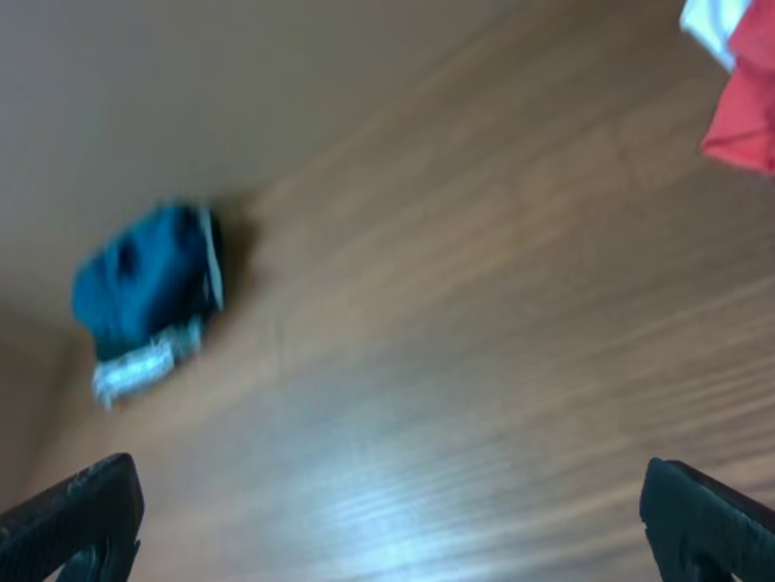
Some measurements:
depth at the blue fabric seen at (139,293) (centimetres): 73.1
